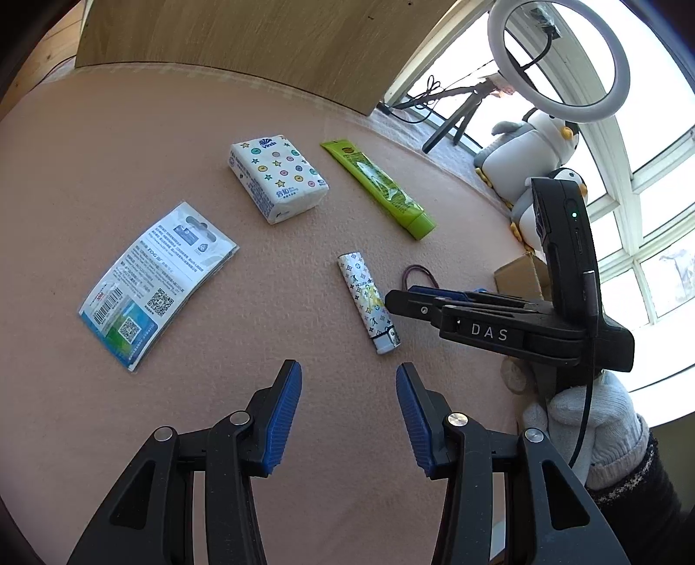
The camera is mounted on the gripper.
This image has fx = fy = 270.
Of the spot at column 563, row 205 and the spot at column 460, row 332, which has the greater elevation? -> spot at column 563, row 205
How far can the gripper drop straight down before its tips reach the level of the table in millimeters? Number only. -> 45
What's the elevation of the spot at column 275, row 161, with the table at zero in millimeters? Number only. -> 29
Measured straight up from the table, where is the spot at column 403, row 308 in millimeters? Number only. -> 24
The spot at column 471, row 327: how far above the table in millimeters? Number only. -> 84
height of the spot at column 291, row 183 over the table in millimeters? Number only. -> 28
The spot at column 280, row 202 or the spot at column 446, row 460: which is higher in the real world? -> spot at column 446, row 460
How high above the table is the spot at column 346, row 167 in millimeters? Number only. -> 0
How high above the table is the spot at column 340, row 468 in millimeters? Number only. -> 0
